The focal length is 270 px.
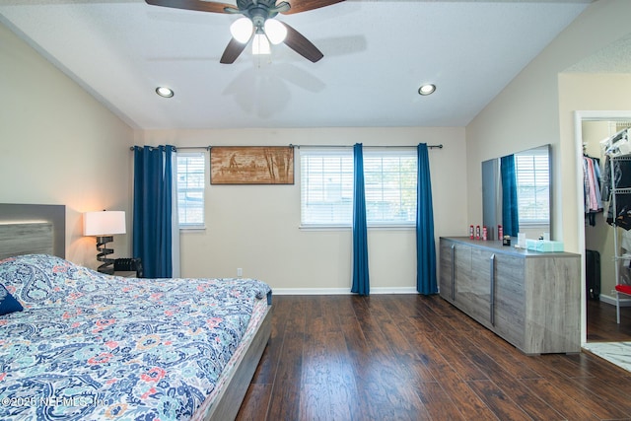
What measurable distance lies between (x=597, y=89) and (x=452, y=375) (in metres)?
2.92

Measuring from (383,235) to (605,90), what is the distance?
8.95 feet

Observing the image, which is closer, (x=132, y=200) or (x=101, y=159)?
(x=101, y=159)

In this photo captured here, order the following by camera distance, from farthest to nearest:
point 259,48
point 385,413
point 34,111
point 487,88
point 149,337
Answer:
point 487,88
point 34,111
point 259,48
point 385,413
point 149,337

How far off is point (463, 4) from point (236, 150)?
3067 millimetres

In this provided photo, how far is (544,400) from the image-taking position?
1.76m

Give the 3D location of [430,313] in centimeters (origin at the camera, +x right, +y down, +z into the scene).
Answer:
(140, 125, 326)

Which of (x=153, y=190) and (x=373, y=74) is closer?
(x=373, y=74)

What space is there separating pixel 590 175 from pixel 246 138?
4.20 metres

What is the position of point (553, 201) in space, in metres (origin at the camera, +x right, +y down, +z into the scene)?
(2.29, -0.09, 2.58)

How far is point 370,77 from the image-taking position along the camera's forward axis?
3010mm

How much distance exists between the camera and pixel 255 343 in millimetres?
2045

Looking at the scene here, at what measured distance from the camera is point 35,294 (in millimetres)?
1879

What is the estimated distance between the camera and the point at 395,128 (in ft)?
13.2

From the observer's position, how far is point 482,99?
11.2 ft

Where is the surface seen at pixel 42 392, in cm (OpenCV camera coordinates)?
(-92, 61, 90)

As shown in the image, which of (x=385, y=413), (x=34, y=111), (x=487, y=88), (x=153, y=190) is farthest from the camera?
(x=153, y=190)

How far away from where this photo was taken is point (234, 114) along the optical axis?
3.63 m

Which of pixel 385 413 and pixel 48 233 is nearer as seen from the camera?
pixel 385 413

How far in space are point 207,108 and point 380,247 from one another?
3.07 meters

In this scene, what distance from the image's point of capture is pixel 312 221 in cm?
402

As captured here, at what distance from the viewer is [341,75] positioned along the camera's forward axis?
297 centimetres

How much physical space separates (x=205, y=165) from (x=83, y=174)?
4.60 feet
